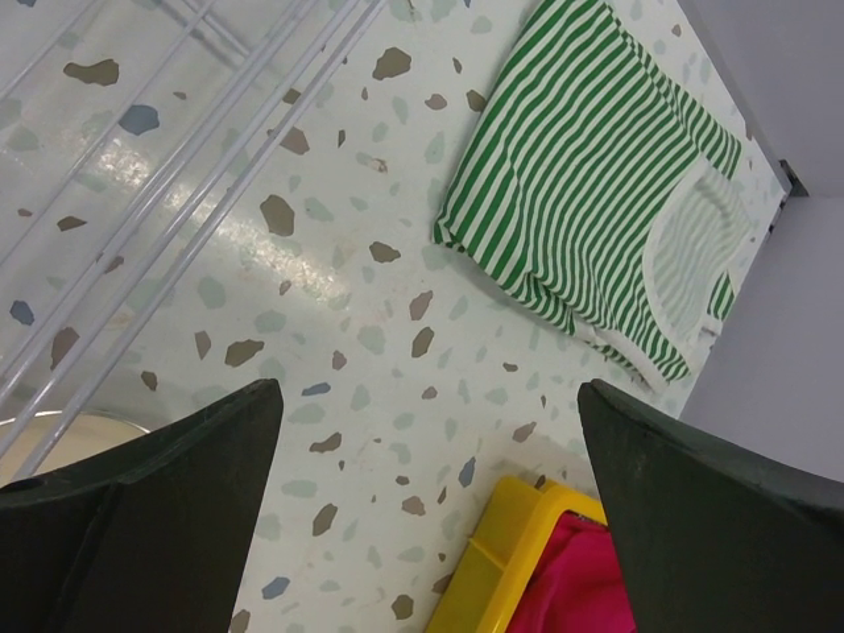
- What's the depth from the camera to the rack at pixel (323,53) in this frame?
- ~25.6 cm
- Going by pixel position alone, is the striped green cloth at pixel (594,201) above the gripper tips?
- yes
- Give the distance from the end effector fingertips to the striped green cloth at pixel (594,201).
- ~26.1 cm
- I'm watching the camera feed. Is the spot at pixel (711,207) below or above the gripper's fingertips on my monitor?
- above
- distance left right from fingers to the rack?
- left by 5.3 cm
